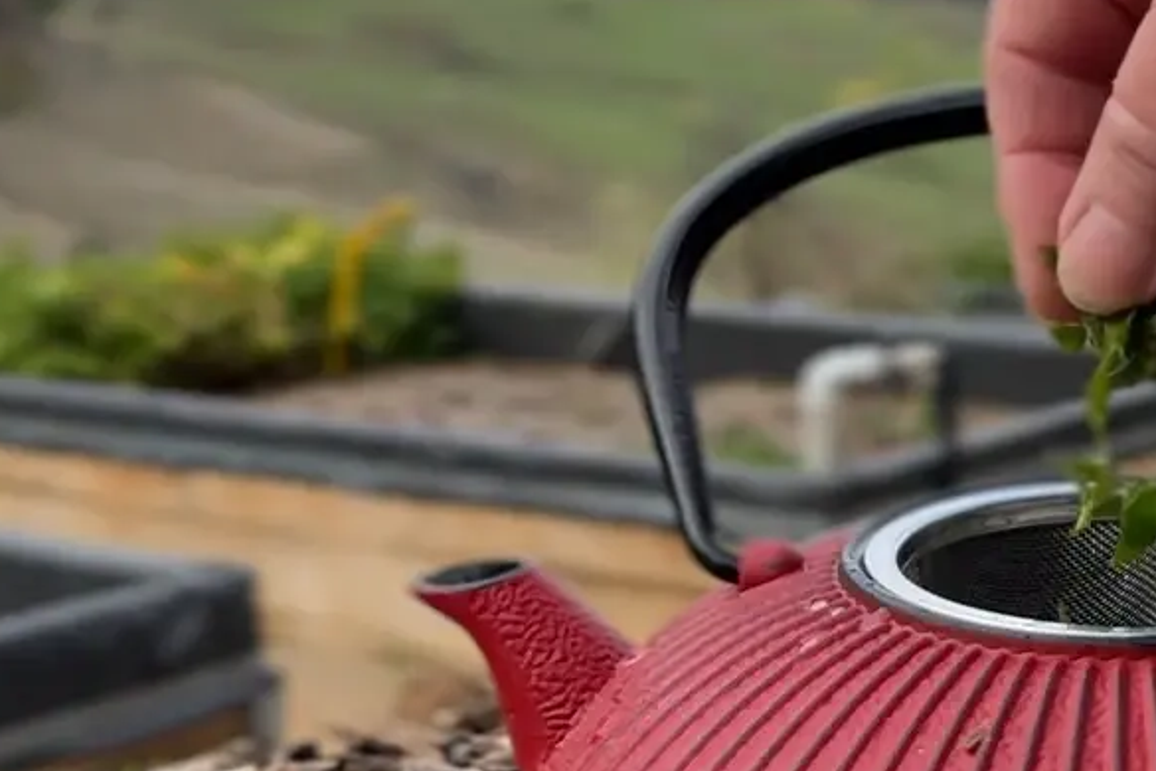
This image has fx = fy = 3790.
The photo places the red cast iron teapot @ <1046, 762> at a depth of 488 mm.
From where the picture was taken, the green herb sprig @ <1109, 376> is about 513 mm away.
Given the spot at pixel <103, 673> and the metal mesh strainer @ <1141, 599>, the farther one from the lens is the spot at pixel <103, 673>.
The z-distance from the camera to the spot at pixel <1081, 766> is 488 mm.
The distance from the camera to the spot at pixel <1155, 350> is 525 mm.
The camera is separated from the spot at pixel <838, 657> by 514 mm.
